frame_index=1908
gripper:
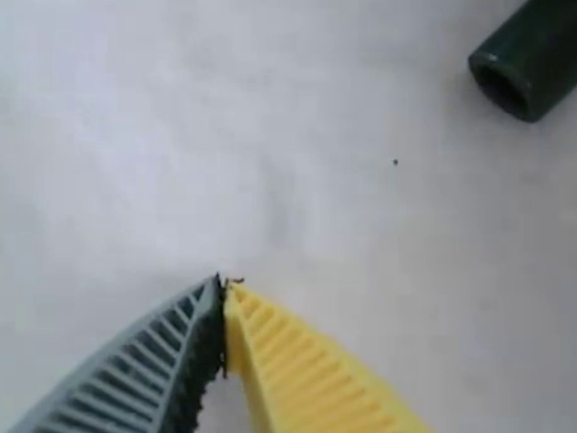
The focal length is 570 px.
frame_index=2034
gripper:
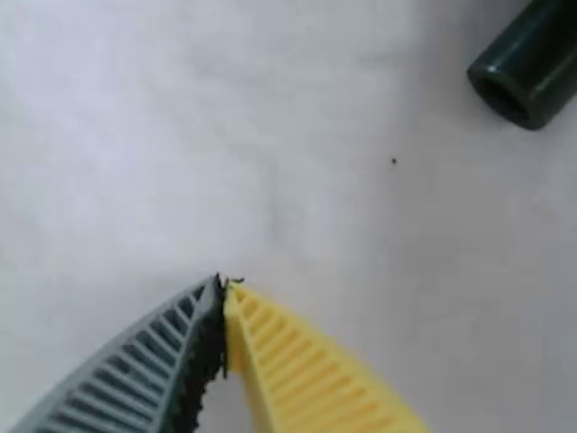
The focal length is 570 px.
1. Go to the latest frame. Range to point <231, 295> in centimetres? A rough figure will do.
12
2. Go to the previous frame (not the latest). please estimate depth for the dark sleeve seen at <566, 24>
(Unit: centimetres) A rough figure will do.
13
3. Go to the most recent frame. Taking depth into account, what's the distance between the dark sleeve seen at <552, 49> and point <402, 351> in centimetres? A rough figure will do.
8
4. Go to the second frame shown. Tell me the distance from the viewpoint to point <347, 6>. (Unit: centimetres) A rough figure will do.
14
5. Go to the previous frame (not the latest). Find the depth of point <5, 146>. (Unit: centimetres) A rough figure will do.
15
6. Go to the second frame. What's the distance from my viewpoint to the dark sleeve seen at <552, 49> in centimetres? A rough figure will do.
13
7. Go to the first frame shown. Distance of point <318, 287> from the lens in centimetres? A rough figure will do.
14
